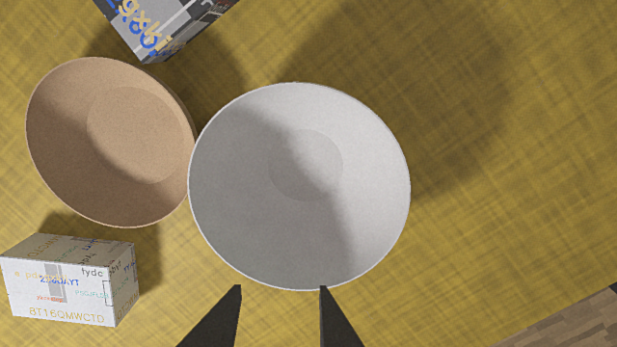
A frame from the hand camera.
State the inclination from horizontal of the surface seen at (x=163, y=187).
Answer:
about 39°
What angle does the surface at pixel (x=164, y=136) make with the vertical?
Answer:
about 90°
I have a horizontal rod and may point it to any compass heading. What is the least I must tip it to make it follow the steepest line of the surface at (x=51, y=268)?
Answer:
about 0°
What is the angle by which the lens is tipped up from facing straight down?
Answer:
about 20°
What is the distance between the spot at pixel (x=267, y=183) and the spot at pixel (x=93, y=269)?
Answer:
about 16 cm
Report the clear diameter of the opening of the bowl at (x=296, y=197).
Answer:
about 14 cm
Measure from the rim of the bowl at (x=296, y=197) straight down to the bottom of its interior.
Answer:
about 6 cm
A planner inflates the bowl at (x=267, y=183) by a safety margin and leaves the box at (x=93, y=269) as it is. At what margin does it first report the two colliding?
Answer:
about 10 cm
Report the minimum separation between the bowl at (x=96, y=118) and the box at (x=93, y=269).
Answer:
about 4 cm
